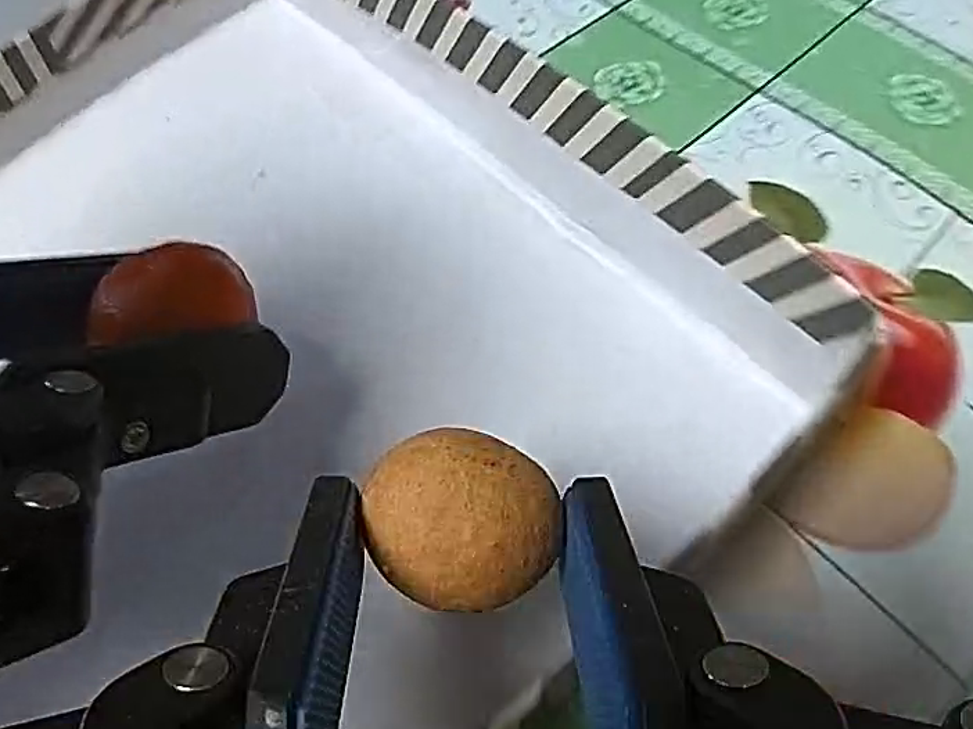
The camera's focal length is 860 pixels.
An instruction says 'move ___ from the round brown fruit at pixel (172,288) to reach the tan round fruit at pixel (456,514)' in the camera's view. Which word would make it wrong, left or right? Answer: left
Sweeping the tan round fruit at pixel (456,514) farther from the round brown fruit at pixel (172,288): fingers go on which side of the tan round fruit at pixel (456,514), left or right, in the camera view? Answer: left
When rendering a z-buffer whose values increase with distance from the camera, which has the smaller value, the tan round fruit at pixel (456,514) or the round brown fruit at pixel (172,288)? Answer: the tan round fruit
